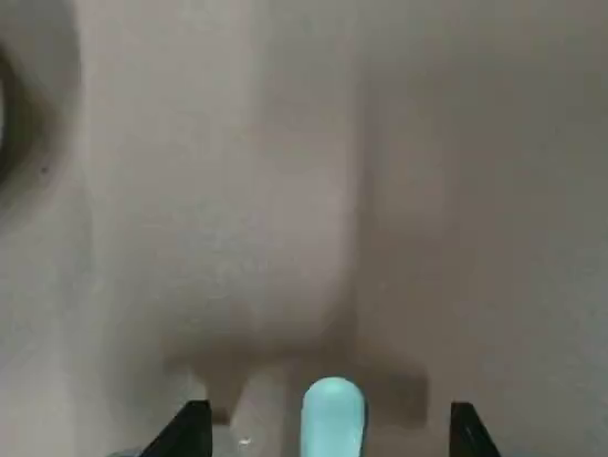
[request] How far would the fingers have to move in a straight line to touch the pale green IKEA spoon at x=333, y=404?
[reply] 7 mm
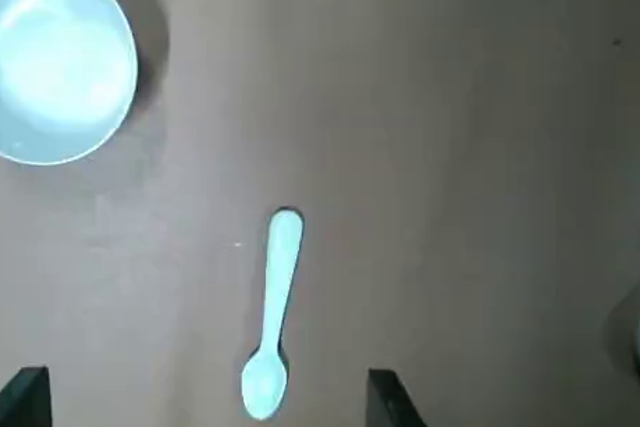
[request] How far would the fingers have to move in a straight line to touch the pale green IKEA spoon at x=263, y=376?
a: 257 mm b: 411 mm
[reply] a
